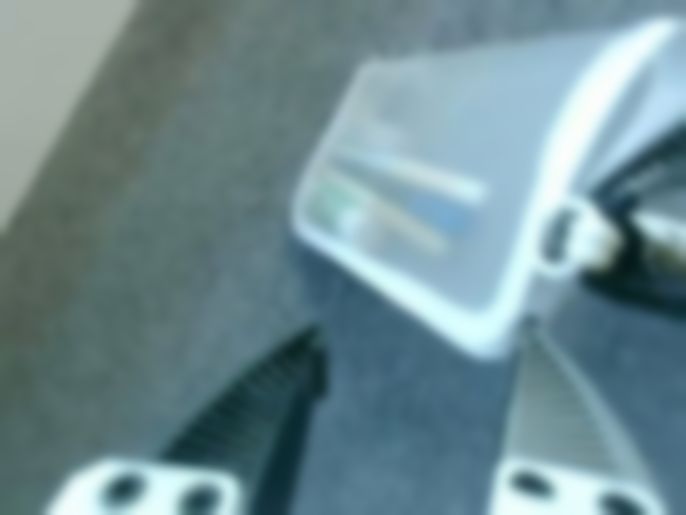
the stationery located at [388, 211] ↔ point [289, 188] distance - 4.2 inches
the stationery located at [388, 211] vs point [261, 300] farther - point [261, 300]
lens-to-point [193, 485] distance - 2.9 inches
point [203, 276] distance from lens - 14.3 inches
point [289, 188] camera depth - 13.8 inches
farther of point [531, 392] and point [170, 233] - point [170, 233]
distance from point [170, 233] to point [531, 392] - 13.3 inches
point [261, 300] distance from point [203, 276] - 2.1 inches
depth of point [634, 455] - 3.1 inches
